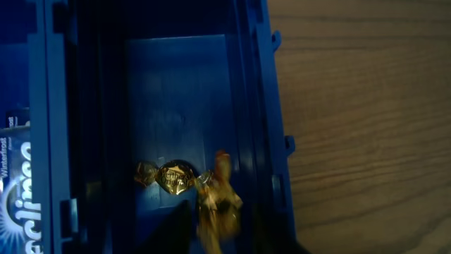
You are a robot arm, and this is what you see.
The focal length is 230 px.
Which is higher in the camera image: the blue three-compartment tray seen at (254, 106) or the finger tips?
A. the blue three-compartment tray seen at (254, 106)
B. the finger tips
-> A
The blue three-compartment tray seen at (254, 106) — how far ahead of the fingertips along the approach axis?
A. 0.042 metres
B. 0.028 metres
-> A
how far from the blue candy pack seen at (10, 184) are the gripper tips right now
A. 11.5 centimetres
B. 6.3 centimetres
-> A
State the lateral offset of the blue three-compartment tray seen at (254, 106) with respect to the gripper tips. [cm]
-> Right by 1.5 centimetres
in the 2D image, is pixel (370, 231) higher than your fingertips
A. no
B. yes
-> A
